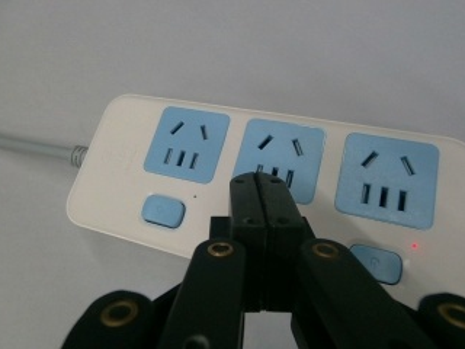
(1) Would nudging the blue switch button near 163,210 leftward in the camera's view give it more room from the power strip?
Solution: yes
(2) From the camera, which is not to the left of the other, the power strip or the blue switch button near 163,210?
Solution: the power strip
